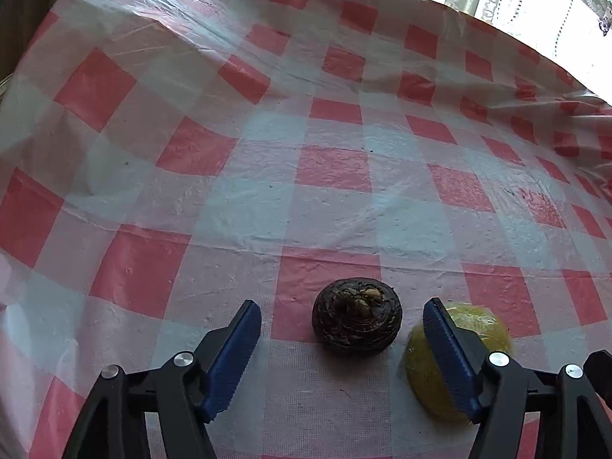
To narrow the gap between the yellow-green fruit seen at column 490, row 323 and the dark brown round fruit seen at column 356, row 316 by nudging only the dark brown round fruit seen at column 356, row 316, which side of the dark brown round fruit seen at column 356, row 316 do you touch, left or right, in the camera's view?
left
Tapping the yellow-green fruit seen at column 490, row 323 on its left side as the camera sees it: will that move the yellow-green fruit seen at column 490, row 323 away from the dark brown round fruit seen at column 356, row 316?
yes
